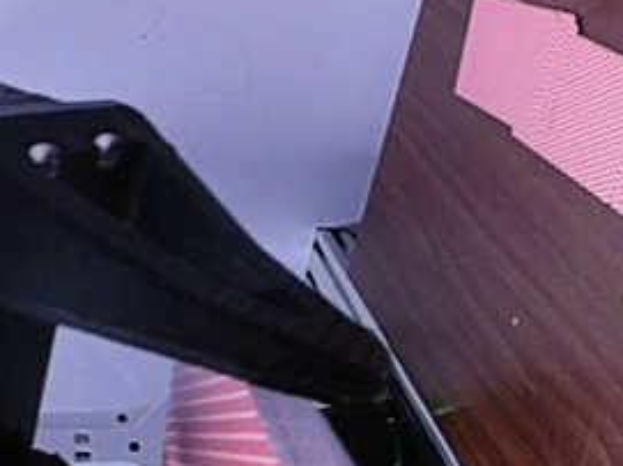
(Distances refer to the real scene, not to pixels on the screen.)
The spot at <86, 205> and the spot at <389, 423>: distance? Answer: 41.5 centimeters
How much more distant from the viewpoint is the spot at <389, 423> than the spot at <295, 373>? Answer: 38.4 centimeters
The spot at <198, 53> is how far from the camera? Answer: 55.8 centimeters
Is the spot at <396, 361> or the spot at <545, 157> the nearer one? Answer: the spot at <545, 157>
